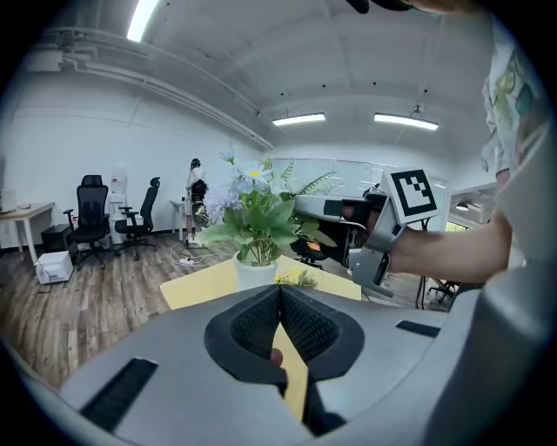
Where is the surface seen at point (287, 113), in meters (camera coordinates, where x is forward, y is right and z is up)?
(3.481, 0.271, 3.340)

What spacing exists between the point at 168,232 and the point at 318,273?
11.452ft

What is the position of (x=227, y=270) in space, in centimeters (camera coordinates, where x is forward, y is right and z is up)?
(55.0, -23.1, -22.7)

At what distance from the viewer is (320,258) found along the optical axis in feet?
5.90

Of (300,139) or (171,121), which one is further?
(300,139)

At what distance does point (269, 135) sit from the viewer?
14.995 ft

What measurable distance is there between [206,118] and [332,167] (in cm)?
382.7

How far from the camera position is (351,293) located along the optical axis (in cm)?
50.7

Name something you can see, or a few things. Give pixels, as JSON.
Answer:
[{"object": "white vase", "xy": [256, 272]}]

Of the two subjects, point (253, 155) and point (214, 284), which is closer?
point (214, 284)

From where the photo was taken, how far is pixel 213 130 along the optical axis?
3.04 metres

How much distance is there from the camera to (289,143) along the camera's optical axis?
4329 mm

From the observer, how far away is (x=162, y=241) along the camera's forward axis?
7.078 feet

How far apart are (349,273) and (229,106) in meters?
5.13

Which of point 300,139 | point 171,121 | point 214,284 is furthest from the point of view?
point 300,139

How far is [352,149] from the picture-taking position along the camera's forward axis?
332.9 centimetres

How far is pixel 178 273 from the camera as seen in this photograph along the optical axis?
4.778ft

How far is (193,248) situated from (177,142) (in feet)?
8.14
